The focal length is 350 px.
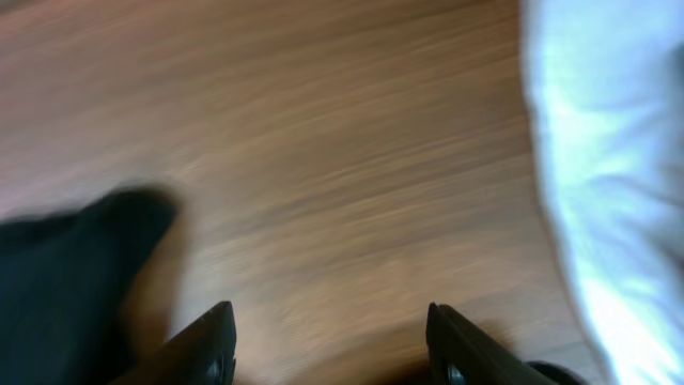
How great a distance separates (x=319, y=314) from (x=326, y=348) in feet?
0.081

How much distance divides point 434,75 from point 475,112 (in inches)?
1.65

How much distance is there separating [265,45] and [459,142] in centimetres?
16.7

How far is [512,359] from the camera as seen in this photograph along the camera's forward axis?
62 millimetres

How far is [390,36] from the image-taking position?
266mm

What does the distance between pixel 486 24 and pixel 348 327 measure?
0.253 meters

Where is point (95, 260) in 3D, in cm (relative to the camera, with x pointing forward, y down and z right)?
(26.0, 5.2, -18.4)

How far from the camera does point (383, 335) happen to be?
0.255m

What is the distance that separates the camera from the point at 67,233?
262 mm

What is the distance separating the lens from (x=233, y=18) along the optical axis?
0.271 m

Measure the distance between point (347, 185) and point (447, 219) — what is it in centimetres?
7.8

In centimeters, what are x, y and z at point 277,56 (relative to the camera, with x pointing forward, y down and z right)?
(26.8, -10.5, -4.8)

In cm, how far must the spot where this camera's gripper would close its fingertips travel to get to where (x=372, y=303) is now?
17.0

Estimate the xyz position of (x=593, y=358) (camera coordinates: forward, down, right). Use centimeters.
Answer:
(24.9, 12.1, 18.5)

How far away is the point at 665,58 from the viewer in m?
0.253

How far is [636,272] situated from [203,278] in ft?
1.037

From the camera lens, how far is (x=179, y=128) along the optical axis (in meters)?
0.268

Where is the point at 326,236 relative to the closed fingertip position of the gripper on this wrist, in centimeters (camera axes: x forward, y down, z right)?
(16.5, -0.1, -0.9)

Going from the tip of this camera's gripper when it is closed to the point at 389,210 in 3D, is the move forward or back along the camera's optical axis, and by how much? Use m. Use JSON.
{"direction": "forward", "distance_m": 0.165}

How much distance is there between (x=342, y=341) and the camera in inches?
10.05

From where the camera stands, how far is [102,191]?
0.877 feet

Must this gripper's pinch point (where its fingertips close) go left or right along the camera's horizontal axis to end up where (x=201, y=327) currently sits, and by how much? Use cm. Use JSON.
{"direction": "left", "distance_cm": 3.0}
